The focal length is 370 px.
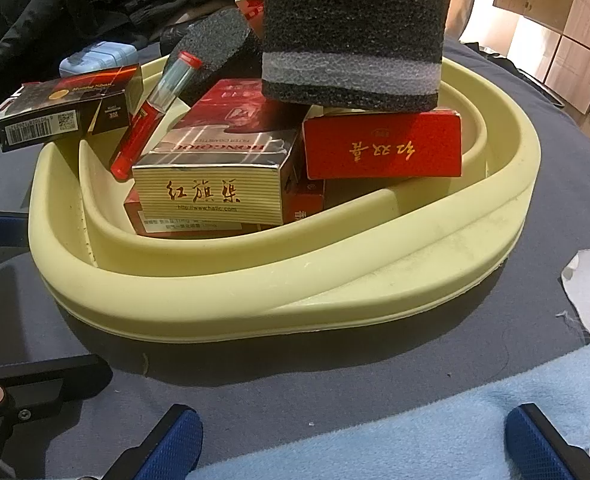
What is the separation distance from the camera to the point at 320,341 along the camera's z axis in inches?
5.50

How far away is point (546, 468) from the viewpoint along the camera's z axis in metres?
0.067

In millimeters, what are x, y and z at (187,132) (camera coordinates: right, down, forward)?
(-50, -50, 164)

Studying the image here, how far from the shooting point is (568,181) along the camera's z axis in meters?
0.202

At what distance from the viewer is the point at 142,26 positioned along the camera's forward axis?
1.400 ft

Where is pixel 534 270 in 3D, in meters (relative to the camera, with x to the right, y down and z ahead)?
(0.113, 0.010, 0.152)

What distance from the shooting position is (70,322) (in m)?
0.155

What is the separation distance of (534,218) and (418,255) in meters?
0.115

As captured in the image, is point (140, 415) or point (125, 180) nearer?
point (140, 415)

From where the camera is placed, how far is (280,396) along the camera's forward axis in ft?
0.410

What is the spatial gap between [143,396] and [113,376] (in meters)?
0.018

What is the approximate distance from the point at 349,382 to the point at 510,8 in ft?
8.237

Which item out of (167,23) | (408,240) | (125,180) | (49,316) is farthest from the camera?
(167,23)

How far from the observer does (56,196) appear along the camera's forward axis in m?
0.165

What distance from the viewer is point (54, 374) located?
11.5 centimetres

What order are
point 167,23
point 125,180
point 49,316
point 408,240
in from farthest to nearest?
point 167,23
point 125,180
point 49,316
point 408,240

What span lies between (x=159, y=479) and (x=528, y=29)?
8.415ft

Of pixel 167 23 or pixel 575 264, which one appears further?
pixel 167 23

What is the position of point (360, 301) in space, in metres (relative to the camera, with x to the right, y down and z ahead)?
(0.019, 0.017, 0.104)

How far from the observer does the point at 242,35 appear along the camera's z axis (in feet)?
0.737

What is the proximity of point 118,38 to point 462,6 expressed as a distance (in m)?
2.309

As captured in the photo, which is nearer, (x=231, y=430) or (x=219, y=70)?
(x=231, y=430)
